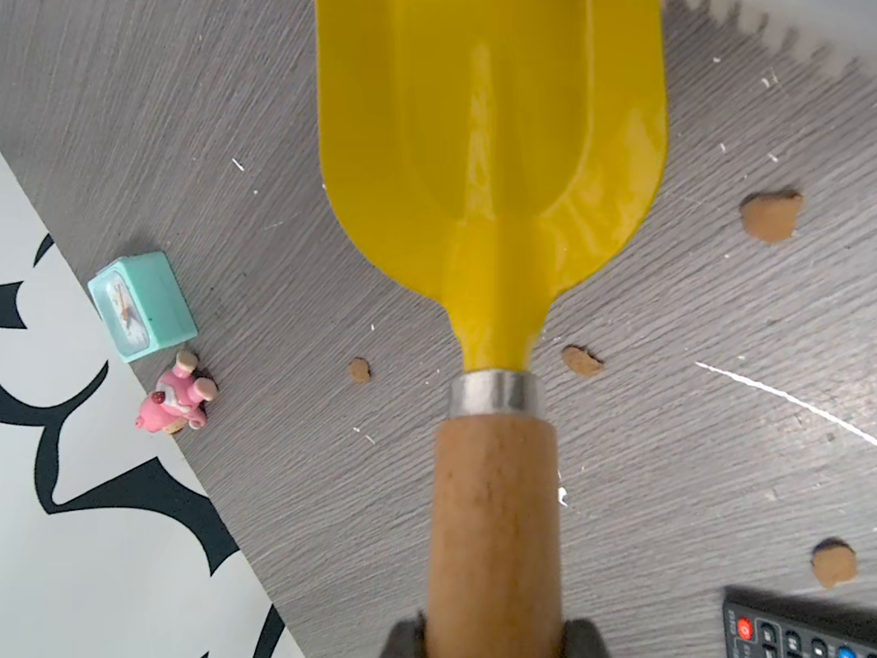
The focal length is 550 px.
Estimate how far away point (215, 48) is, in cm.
28.4
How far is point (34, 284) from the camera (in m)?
0.484
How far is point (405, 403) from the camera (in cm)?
29.4
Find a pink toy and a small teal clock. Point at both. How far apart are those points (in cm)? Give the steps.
Pink toy: pixel (173, 408), depth ≈ 38.4 cm
Small teal clock: pixel (134, 292), depth ≈ 35.2 cm
Offset in the image plane ≈ 7.3 cm
Depth offset = 38.4 - 35.2 = 3.2 cm
Straight-line distance = √(offset in the image plane² + depth offset²) = √(7.3² + 3.2²) = 8.0 cm
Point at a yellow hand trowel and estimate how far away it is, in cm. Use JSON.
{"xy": [491, 45], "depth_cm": 9.3}
